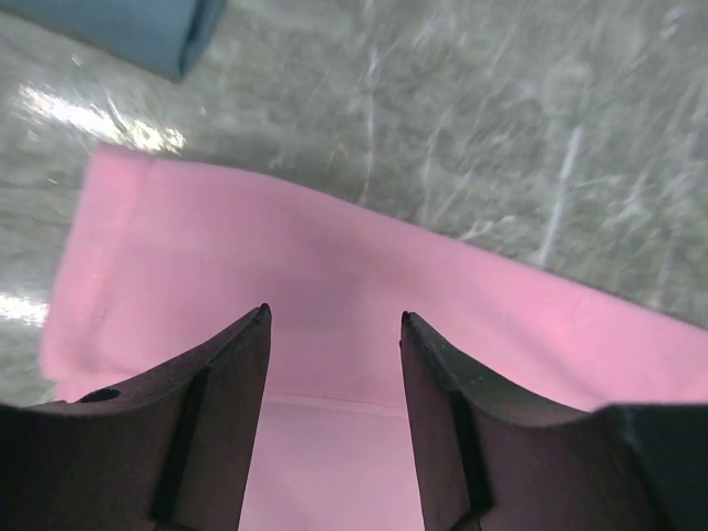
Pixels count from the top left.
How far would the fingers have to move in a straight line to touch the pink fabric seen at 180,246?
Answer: ~3.4 inches
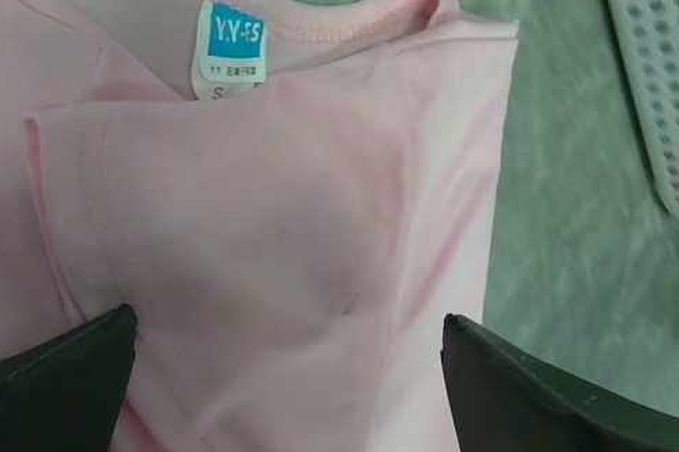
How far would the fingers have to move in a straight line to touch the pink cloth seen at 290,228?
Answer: ~1.6 inches
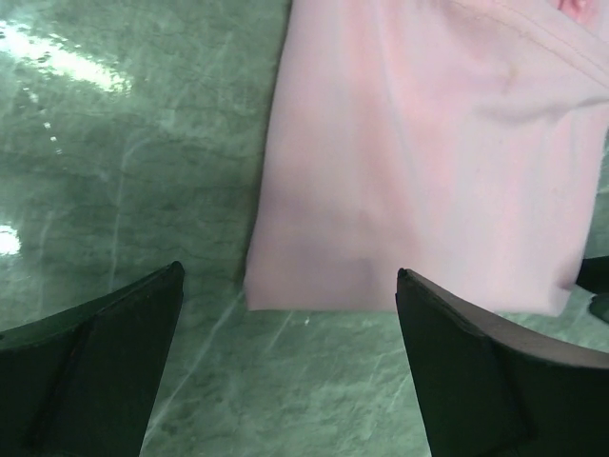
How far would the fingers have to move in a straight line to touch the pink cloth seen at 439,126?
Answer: ~4.2 inches
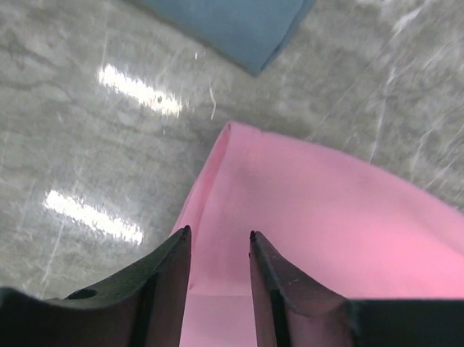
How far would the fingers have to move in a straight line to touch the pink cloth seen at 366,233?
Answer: ~4.5 inches
